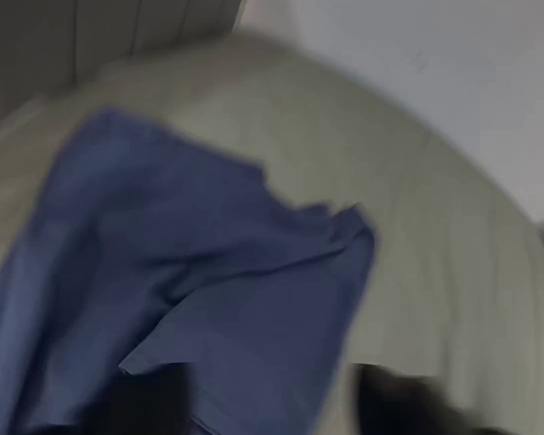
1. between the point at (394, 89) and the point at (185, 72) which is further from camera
point at (394, 89)
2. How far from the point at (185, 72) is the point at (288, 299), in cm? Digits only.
40.2
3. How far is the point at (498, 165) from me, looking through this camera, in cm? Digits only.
81.6
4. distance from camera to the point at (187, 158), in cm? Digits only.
26.2
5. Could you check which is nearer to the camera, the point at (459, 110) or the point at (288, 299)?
point at (288, 299)
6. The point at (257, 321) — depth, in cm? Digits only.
19.8
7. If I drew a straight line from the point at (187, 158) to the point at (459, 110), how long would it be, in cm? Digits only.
90.8
